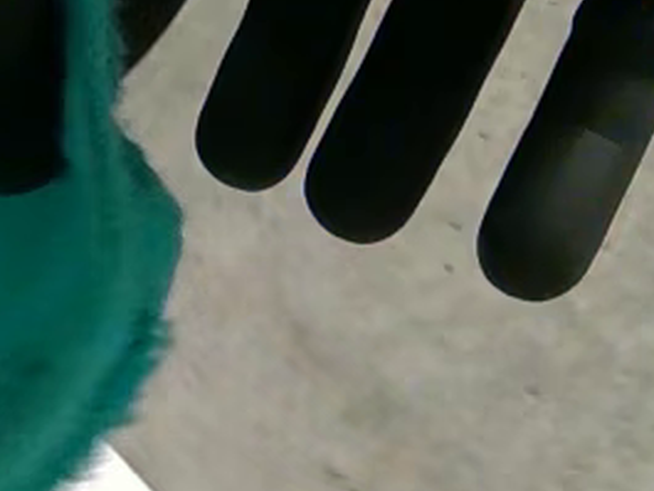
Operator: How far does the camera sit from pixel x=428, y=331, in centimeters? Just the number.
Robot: 66.0
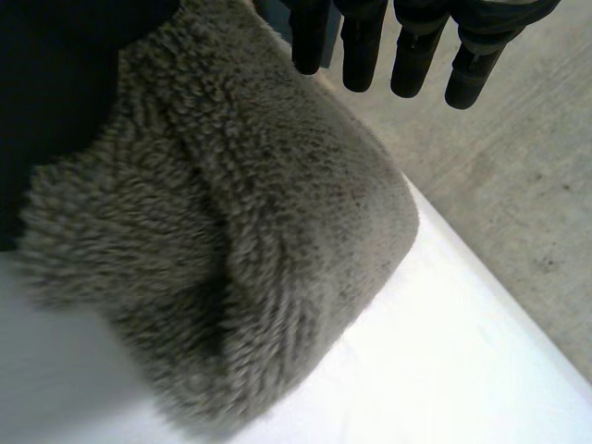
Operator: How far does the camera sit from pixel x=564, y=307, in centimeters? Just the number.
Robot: 55.1
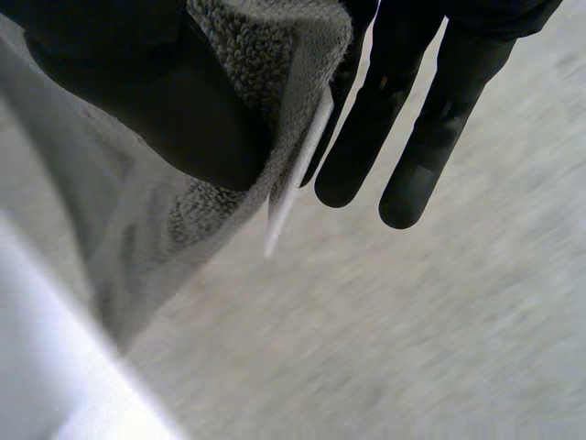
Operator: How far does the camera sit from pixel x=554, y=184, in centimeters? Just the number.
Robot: 57.6
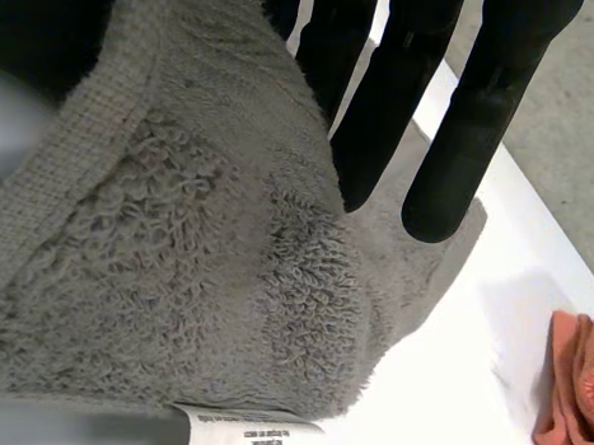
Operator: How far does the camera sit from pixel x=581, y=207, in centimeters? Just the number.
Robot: 59.3
